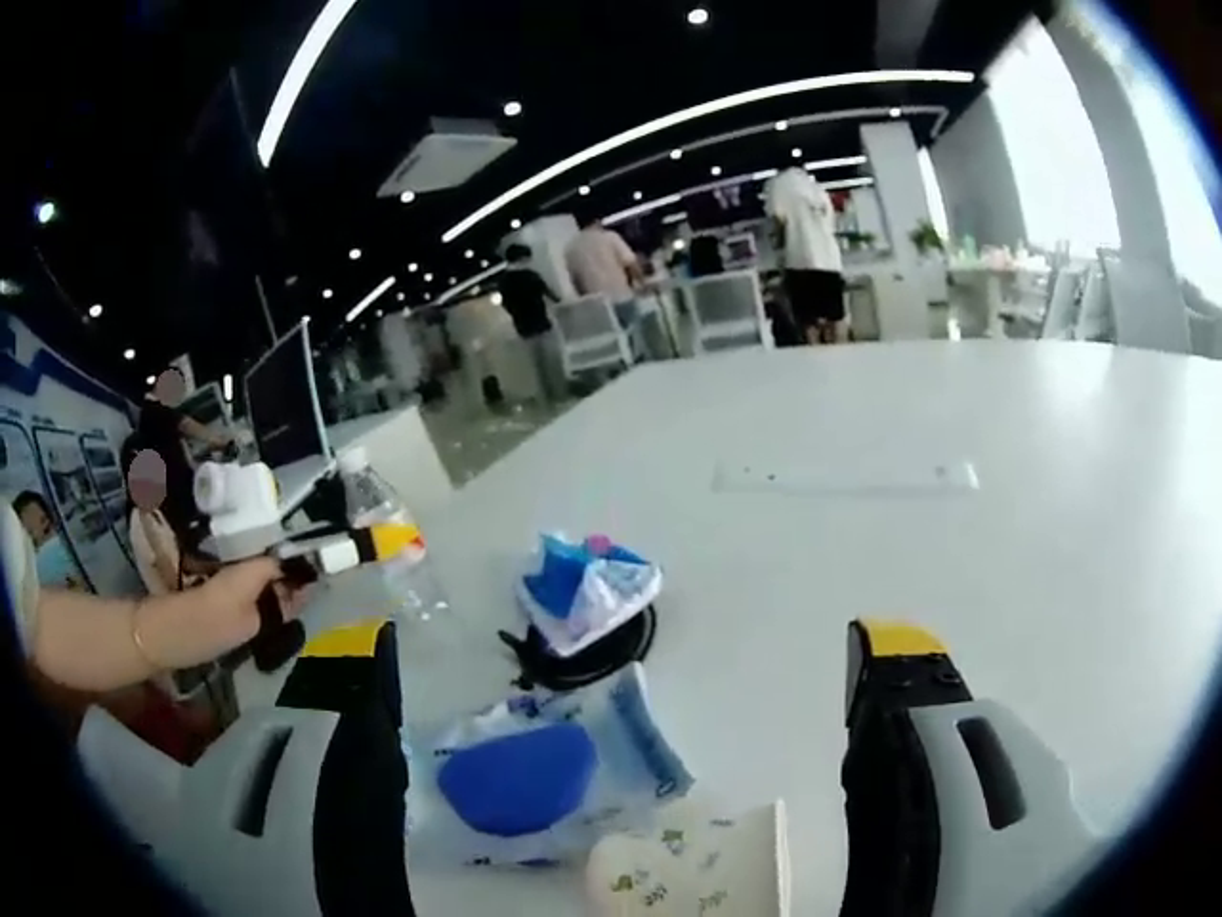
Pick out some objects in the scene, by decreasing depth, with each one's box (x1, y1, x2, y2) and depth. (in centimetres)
white chair: [550, 294, 632, 378]; 270.1 cm
white chair: [685, 269, 773, 355]; 223.2 cm
green potted plant: [909, 220, 945, 256]; 219.3 cm
black monitor: [244, 321, 332, 470]; 54.7 cm
blue tissue packet: [523, 535, 649, 621]; 31.8 cm
clear plastic bottle: [338, 447, 449, 621]; 29.8 cm

